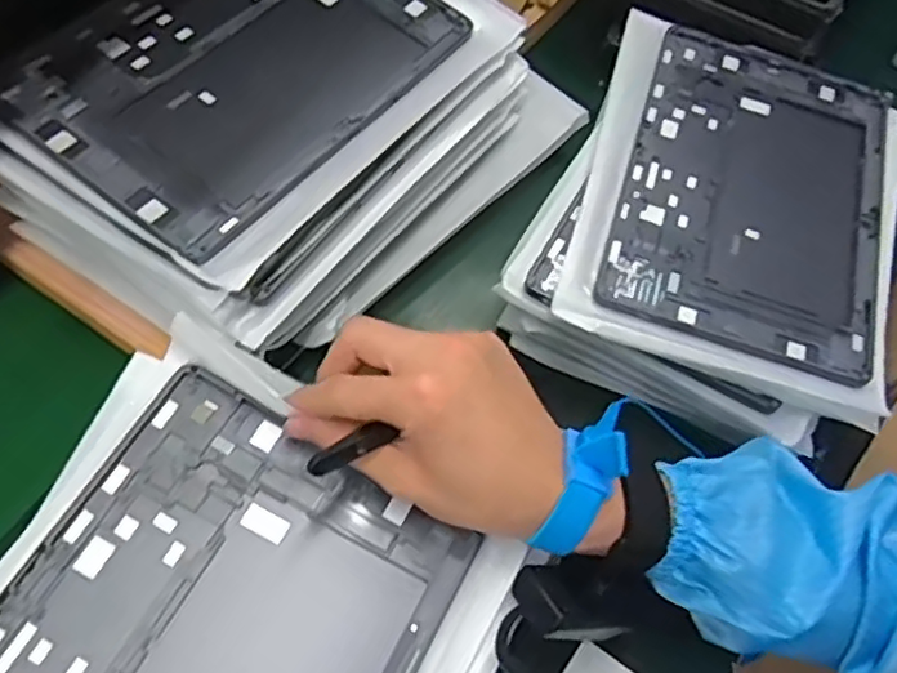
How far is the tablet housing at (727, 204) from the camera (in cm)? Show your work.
Opposite edges: (627, 163), (880, 242)
Real size ~ 17.4 cm
Size in pixels = sqrt((880 - 627)**2 + (242 - 163)**2) = 265 px
Focal length ~ 780 px
Depth = focal length * real size / size in pixels = 780 * 17.4 / 265 = 51.2 cm
